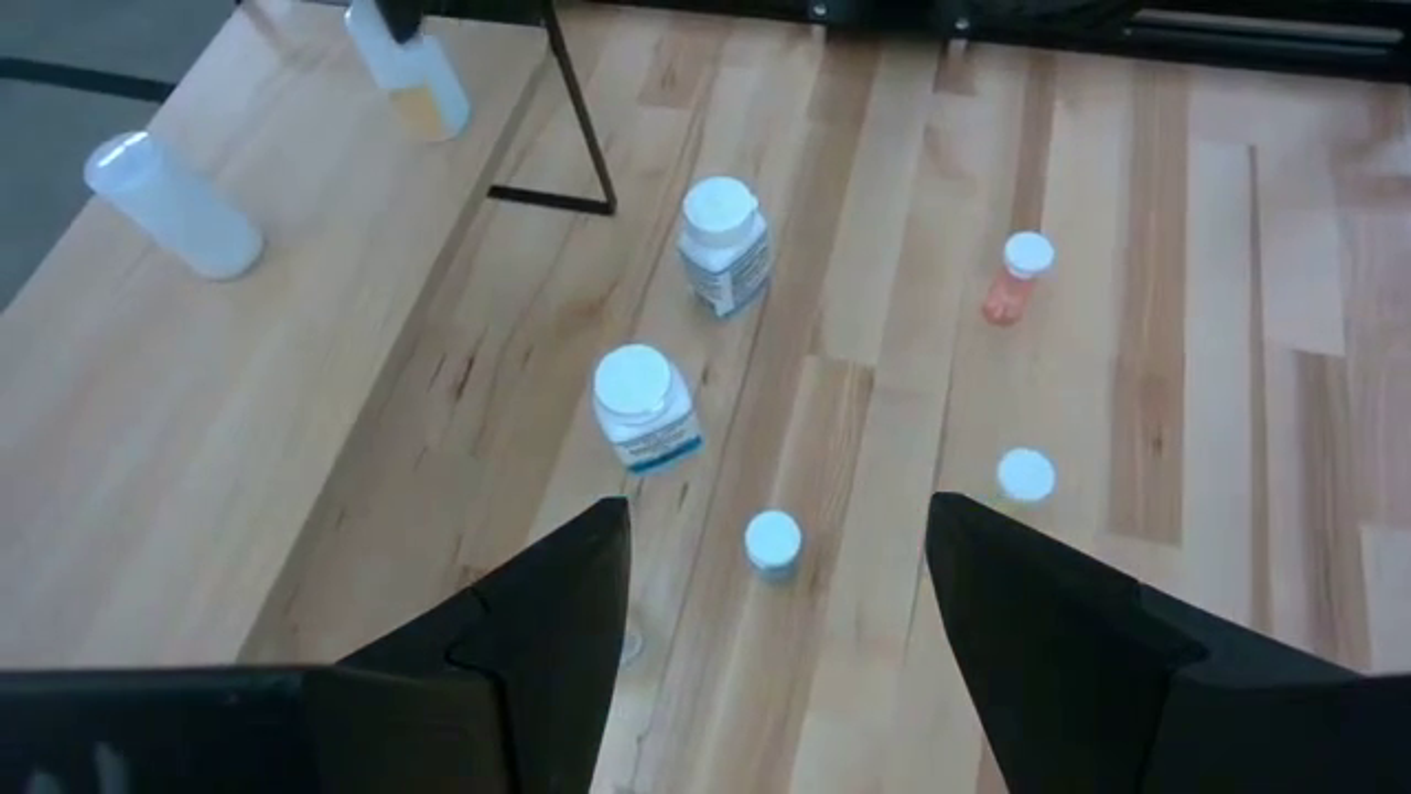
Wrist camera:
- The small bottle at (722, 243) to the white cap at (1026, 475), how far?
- That's roughly 0.203 m.
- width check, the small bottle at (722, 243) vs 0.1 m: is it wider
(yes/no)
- No.
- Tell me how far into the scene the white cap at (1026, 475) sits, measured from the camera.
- I'd estimate 0.346 m.
